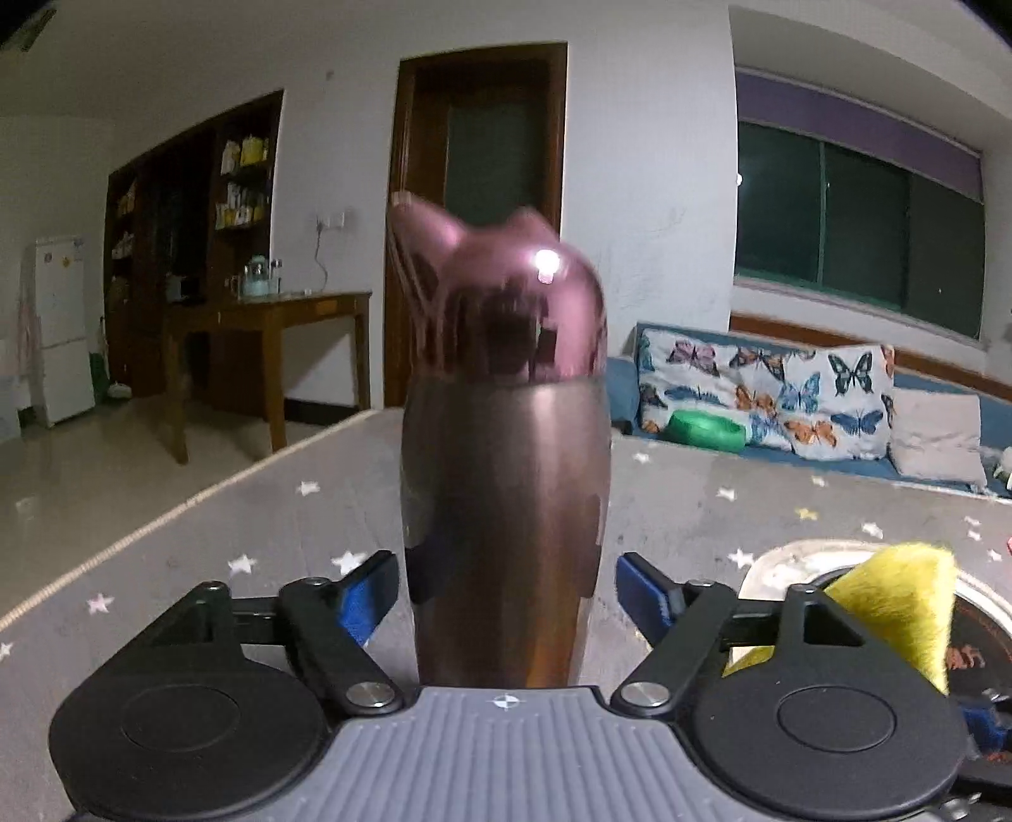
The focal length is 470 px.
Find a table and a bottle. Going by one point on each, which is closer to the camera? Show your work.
Table: at (190, 544), depth ≈ 29.1 cm
Bottle: at (506, 481), depth ≈ 10.6 cm
Comparison: 10.6 < 29.1
Answer: bottle
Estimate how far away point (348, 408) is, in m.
2.594
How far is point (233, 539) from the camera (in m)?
0.307
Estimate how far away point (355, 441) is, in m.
0.517
